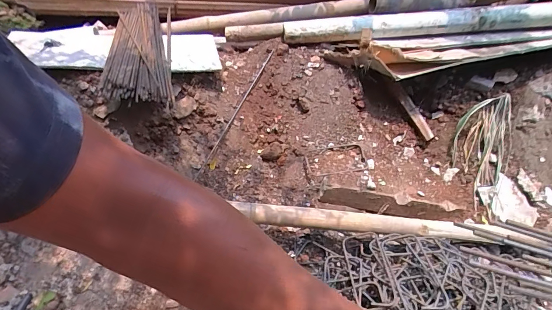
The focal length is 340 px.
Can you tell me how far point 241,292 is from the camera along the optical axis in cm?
25.9

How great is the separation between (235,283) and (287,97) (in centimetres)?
126.7

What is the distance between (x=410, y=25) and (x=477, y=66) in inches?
15.99

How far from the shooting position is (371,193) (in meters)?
1.332

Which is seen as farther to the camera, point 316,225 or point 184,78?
point 184,78

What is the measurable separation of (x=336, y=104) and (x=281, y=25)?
16.50 inches

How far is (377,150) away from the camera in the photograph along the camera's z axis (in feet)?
4.856

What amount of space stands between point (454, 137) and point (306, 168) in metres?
0.788

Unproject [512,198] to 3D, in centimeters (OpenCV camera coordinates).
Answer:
(107.0, 19.7, 156.1)

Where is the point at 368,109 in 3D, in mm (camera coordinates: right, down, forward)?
(409, -200, 1522)

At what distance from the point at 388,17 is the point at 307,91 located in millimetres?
515

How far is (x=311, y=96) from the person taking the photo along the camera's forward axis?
4.769ft

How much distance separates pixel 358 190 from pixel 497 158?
794mm

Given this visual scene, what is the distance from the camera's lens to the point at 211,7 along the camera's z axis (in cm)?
233.8

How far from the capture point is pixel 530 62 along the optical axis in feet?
5.584

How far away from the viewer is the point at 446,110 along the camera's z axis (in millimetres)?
1665

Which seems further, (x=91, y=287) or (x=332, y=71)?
(x=332, y=71)

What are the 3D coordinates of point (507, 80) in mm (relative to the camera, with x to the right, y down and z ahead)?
(1130, -365, 1677)

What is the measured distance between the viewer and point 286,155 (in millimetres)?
1380

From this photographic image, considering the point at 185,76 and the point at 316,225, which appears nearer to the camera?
the point at 316,225

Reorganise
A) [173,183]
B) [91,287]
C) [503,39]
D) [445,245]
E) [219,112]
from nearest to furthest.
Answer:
[173,183]
[91,287]
[445,245]
[219,112]
[503,39]

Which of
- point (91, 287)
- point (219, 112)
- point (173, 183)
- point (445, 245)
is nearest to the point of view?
point (173, 183)

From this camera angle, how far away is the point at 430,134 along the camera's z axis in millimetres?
1627
